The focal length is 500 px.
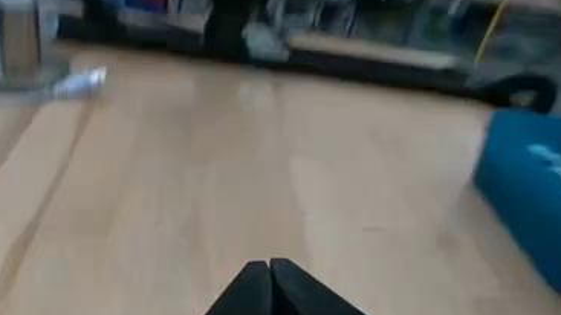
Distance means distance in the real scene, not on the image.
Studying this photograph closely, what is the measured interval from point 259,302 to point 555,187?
38.2cm

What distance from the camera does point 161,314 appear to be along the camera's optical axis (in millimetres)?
275

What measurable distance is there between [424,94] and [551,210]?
29.6 cm

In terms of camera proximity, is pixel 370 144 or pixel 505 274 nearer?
pixel 505 274

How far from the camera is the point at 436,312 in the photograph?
331 millimetres

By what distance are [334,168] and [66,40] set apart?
362 mm

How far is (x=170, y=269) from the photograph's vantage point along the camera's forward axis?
306 millimetres

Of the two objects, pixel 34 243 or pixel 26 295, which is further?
pixel 34 243

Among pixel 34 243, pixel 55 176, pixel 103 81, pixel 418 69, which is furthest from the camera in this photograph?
pixel 418 69

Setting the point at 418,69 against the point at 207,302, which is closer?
the point at 207,302

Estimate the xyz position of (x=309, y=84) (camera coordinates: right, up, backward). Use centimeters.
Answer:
(3.2, 8.7, -61.5)

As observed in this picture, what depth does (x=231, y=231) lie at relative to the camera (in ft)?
1.156

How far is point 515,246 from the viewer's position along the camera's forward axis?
1.372 ft

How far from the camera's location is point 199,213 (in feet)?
1.184

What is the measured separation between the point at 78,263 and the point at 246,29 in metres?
0.410

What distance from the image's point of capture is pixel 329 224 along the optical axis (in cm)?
38.7

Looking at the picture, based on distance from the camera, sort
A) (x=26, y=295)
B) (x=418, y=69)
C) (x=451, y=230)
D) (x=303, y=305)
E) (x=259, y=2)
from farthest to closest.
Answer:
1. (x=418, y=69)
2. (x=259, y=2)
3. (x=451, y=230)
4. (x=26, y=295)
5. (x=303, y=305)

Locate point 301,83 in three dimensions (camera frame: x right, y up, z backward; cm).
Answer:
(2.3, 8.9, -61.5)

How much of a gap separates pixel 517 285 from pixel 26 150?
388 mm

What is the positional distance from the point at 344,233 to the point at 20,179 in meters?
0.246

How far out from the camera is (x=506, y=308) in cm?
35.2

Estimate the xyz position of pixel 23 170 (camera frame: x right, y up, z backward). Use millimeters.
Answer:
(-195, -9, -355)

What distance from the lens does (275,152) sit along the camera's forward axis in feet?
1.515
